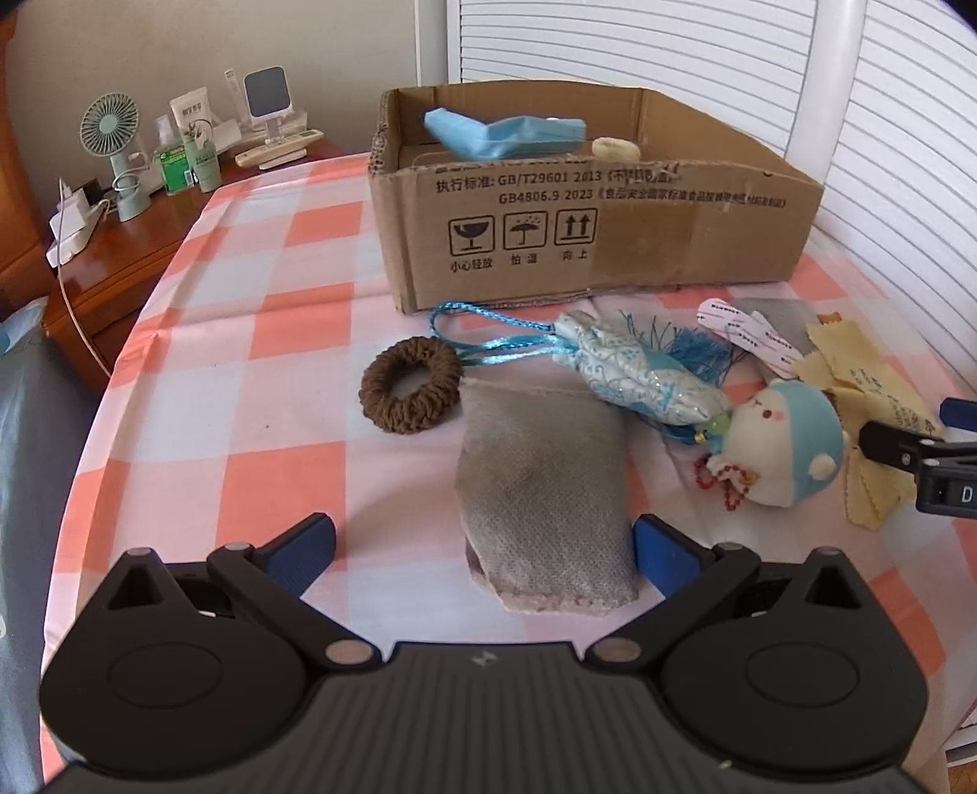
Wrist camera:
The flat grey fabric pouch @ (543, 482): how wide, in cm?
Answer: 5.9 centimeters
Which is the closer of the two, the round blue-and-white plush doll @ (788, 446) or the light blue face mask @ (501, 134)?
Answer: The round blue-and-white plush doll
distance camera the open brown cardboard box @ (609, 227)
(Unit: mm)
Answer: 200 millimeters
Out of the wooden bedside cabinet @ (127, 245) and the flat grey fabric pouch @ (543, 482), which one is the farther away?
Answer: The wooden bedside cabinet
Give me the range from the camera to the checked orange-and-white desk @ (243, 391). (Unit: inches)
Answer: 7.8 inches
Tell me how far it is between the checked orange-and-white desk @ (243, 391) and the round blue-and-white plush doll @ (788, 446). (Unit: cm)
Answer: 22.9 centimeters
